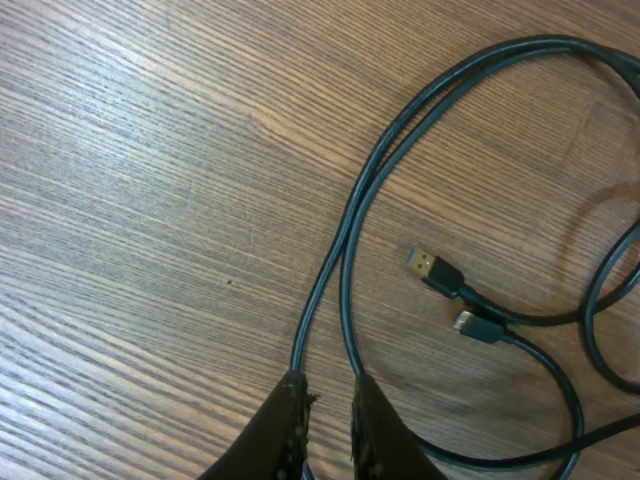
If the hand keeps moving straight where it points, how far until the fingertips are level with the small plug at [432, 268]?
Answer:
13 cm
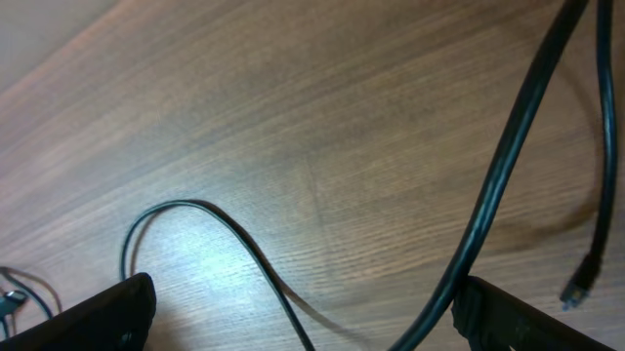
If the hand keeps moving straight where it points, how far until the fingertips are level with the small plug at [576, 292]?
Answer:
6 cm
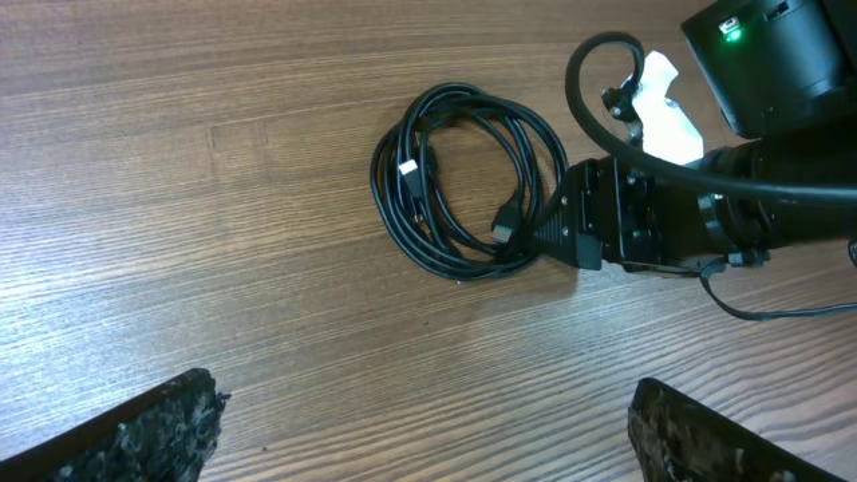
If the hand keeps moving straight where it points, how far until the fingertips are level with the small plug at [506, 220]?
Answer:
24 cm
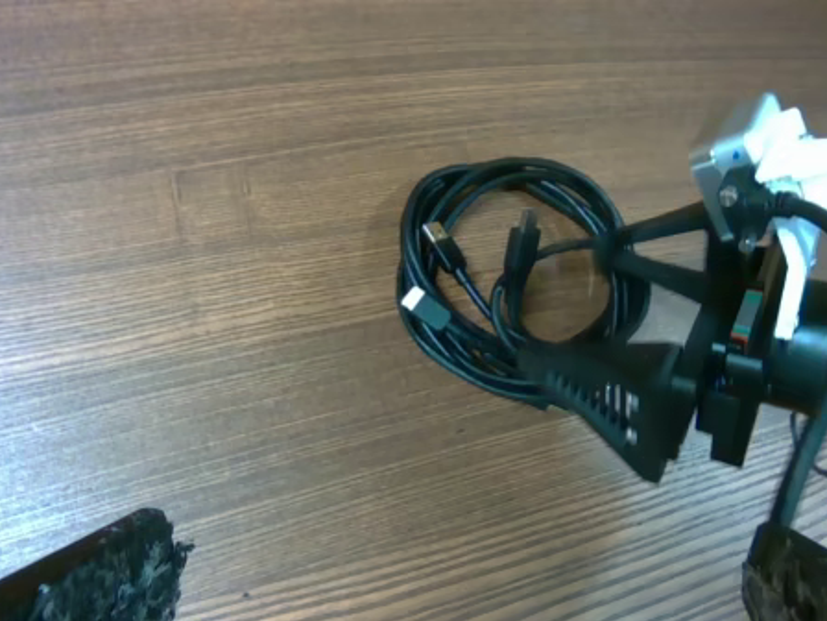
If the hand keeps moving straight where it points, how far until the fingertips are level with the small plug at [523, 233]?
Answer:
27 cm
